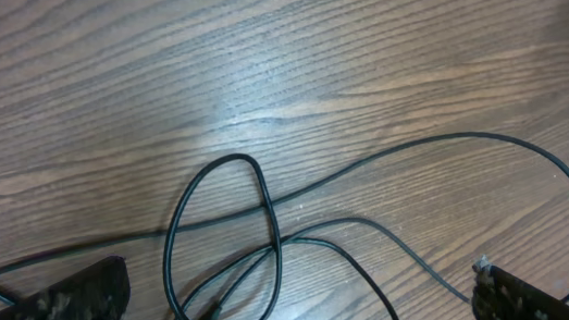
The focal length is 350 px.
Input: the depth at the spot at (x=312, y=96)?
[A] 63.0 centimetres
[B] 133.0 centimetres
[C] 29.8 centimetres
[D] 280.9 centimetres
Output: C
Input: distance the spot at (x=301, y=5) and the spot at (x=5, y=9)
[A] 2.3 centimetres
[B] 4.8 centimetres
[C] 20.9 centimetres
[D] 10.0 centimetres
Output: C
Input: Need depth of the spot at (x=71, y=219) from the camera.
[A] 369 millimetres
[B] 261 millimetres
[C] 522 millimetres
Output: B
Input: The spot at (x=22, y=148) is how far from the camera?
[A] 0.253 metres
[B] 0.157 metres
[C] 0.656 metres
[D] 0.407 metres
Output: A
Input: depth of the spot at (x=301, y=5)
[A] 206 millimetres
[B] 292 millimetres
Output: B
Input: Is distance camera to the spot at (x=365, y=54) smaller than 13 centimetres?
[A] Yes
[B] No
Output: B
